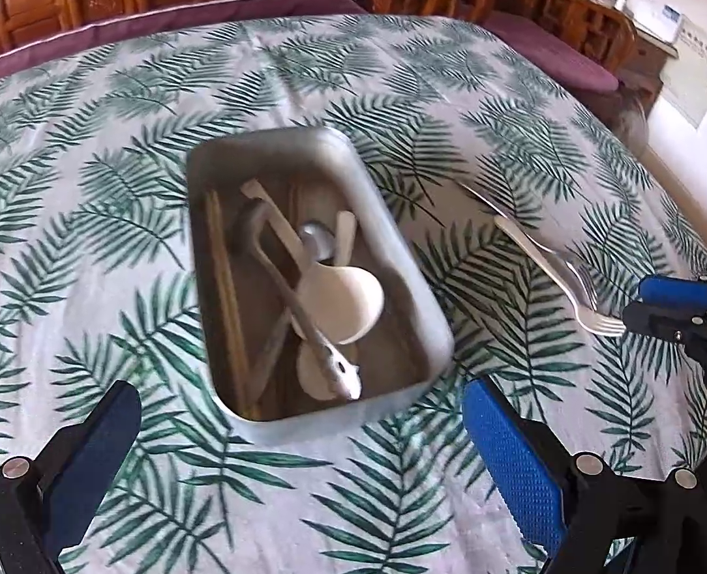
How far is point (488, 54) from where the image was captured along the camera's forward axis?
59.4 centimetres

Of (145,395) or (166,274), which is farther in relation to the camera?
(166,274)

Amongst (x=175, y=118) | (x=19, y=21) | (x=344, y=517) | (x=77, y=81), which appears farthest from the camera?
(x=19, y=21)

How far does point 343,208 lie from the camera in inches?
12.28

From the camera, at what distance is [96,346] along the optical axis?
0.718 ft

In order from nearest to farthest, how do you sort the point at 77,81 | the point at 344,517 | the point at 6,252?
the point at 344,517 < the point at 6,252 < the point at 77,81

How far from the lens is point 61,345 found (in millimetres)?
213

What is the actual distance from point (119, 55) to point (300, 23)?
29.9 centimetres

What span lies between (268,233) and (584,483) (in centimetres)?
25.2

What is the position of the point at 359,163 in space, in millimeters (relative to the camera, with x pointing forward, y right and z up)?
(270, 5, 85)

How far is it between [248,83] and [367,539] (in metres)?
0.46

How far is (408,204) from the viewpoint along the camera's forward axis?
0.33 meters

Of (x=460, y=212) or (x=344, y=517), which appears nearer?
(x=344, y=517)

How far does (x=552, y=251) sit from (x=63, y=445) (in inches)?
14.26

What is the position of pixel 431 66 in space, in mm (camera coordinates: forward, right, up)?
(513, 122, 317)

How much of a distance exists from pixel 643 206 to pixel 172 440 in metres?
0.55

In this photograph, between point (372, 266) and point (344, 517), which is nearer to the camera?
point (344, 517)

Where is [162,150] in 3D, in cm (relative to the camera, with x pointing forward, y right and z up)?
(33.2, -17.8, 12.9)

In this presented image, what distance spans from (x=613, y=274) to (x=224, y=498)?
0.37 meters

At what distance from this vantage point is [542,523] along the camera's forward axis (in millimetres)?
70

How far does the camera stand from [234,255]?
0.27m

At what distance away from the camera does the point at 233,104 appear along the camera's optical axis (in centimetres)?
38.7

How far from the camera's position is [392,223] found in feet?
0.79
